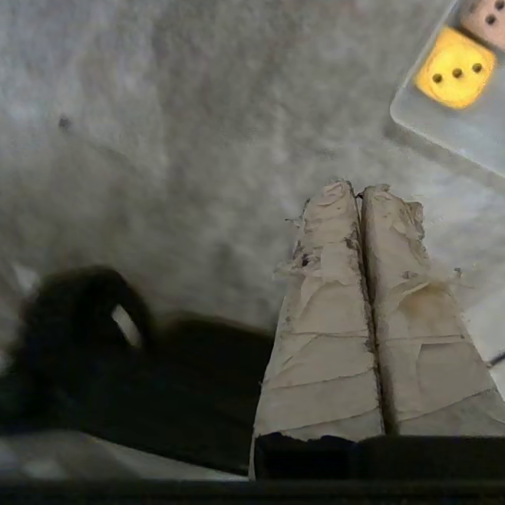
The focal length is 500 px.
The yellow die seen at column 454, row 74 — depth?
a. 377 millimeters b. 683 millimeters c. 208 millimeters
a.
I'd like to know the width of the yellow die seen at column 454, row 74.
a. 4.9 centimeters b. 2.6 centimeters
a.
